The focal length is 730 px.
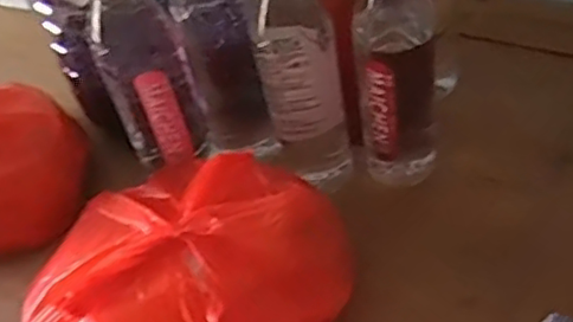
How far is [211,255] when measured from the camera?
48.6cm

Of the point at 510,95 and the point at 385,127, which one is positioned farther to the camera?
the point at 510,95

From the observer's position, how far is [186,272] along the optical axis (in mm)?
486

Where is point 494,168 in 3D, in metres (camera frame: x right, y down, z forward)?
(0.171, 0.007, 0.587)

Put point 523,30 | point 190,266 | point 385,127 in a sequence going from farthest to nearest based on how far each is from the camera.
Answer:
point 523,30 > point 385,127 > point 190,266

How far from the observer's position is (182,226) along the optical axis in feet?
1.622

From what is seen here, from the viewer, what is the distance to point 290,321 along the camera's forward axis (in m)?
0.493

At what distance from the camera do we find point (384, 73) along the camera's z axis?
49.9cm

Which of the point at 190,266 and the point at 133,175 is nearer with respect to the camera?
the point at 190,266

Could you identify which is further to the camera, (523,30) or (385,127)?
(523,30)

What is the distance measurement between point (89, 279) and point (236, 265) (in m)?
0.094

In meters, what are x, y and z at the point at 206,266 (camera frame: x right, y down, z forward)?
(-0.052, 0.069, 0.486)

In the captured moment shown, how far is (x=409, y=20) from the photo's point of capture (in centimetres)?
52.3

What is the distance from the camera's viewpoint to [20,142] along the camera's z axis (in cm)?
58.4

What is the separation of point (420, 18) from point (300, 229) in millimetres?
174

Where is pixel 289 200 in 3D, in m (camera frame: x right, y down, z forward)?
(0.002, 0.027, 0.500)

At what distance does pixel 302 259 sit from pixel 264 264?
0.083 feet

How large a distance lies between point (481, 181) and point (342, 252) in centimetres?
15.0

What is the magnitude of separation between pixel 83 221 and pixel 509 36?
424 mm

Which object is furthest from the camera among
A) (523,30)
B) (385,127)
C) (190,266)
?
(523,30)

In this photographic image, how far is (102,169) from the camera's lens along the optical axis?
0.687m

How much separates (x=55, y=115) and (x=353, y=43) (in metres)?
0.257

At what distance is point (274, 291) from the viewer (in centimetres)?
49.2
